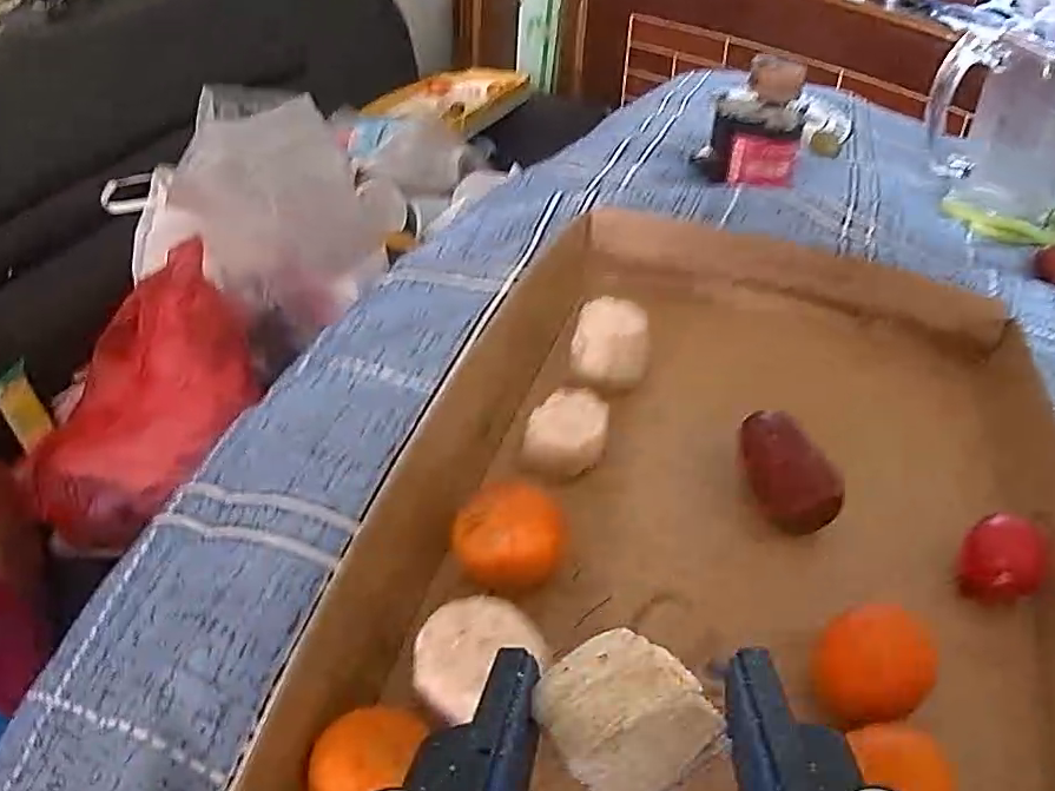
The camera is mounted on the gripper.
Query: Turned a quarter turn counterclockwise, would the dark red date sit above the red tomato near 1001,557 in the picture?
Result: no
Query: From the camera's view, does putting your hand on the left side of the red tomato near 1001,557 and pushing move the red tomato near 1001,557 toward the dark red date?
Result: no
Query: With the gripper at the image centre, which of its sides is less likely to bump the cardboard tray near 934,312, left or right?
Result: left
